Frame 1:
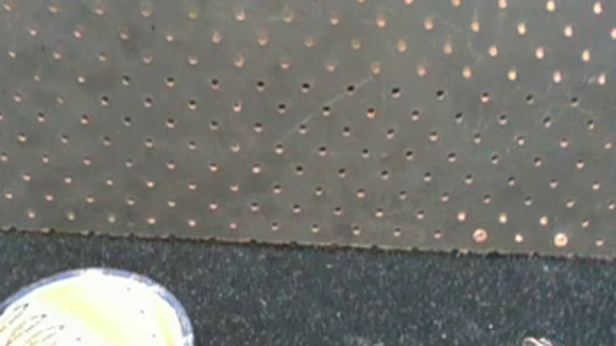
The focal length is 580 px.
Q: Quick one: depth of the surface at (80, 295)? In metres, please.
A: The surface at (80, 295) appears at a camera distance of 0.258 metres.
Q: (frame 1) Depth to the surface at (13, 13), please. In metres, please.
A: The depth of the surface at (13, 13) is 0.304 metres.
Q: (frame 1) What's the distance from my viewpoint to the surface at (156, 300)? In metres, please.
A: The estimated depth of the surface at (156, 300) from the camera is 0.253 metres.
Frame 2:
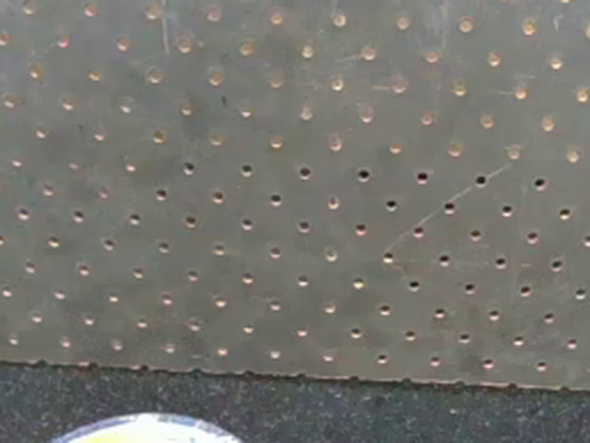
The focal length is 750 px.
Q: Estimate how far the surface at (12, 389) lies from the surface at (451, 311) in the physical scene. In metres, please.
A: The distance of the surface at (451, 311) from the surface at (12, 389) is about 0.211 metres.
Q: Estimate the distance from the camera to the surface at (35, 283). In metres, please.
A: The surface at (35, 283) lies at roughly 0.364 metres from the camera.
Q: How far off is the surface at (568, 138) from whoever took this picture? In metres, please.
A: The distance between the camera and the surface at (568, 138) comes out to 0.318 metres.
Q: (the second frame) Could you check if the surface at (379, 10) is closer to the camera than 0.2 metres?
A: No
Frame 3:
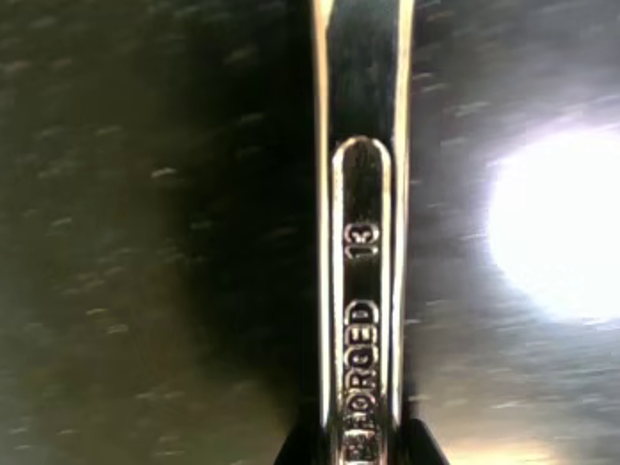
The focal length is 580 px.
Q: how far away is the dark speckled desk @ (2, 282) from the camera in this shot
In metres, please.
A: By my estimate, the dark speckled desk @ (2, 282) is 0.089 metres from the camera.
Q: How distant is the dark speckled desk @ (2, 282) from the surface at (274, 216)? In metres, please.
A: The actual distance between the surface at (274, 216) and the dark speckled desk @ (2, 282) is close to 0.043 metres.
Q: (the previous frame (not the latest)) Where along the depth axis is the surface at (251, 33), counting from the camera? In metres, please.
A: In camera coordinates, the surface at (251, 33) has a depth of 0.319 metres.
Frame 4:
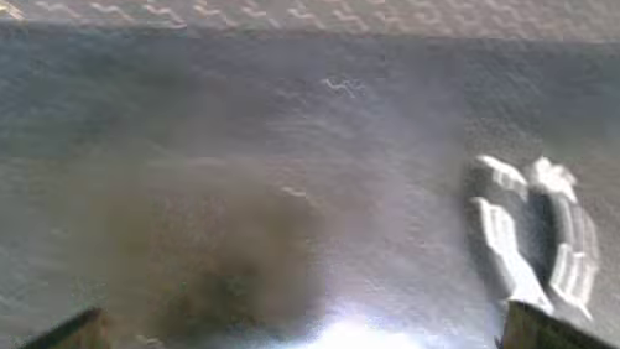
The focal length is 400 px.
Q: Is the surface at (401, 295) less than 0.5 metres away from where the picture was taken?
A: Yes
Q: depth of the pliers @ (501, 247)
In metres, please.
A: The camera is separated from the pliers @ (501, 247) by 0.227 metres.
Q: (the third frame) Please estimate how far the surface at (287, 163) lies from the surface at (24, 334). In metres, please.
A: A string stretched from the surface at (287, 163) to the surface at (24, 334) would measure 0.050 metres.
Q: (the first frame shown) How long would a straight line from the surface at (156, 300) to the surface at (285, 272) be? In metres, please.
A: Taking depth into account, the surface at (156, 300) and the surface at (285, 272) are 0.109 metres apart.
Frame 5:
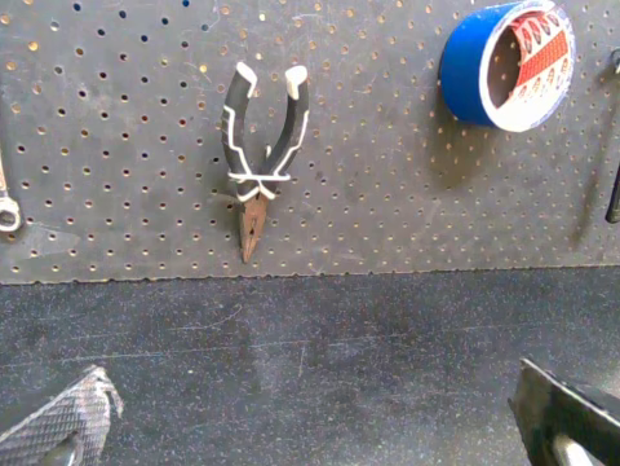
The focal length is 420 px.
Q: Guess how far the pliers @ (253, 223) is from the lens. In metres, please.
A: The depth at the pliers @ (253, 223) is 0.336 metres.
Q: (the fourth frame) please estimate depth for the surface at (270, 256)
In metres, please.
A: The surface at (270, 256) sits 0.201 metres from the camera.
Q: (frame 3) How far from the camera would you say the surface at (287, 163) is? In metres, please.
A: Along the camera's viewing axis, the surface at (287, 163) is 0.081 metres out.
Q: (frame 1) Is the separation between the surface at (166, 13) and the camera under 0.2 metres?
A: No
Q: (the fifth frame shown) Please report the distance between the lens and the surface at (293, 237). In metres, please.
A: From the lens, the surface at (293, 237) is about 0.369 metres away.
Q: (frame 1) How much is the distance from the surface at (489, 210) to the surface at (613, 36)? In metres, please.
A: The surface at (613, 36) lies at a distance from the surface at (489, 210) of about 0.118 metres.
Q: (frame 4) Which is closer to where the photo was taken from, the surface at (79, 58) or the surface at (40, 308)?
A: Of the surface at (40, 308) and the surface at (79, 58), the one nearer the lens is the surface at (40, 308).
